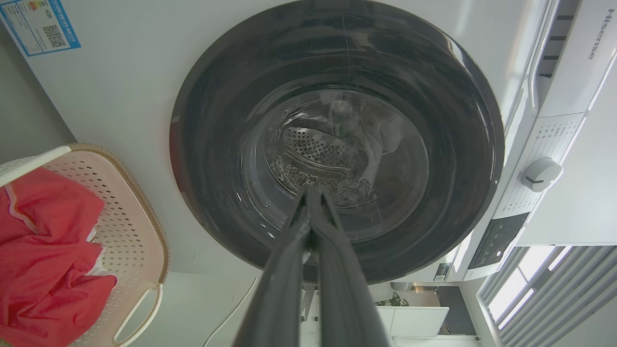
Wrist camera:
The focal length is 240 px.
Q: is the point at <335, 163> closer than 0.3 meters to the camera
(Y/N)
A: N.
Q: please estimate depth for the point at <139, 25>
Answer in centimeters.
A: 28.9
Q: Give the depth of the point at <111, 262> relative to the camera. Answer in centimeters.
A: 42.2
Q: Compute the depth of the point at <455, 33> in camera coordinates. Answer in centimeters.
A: 26.1
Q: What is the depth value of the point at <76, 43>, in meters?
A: 0.304
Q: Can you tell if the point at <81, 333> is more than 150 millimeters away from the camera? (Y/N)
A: Y.
